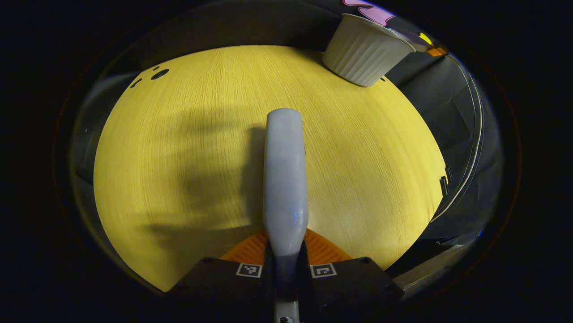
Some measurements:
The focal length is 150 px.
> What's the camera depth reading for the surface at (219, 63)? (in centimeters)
18.1
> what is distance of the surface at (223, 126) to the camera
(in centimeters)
14.2
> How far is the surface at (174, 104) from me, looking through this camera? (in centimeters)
13.4
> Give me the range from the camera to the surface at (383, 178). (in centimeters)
18.0
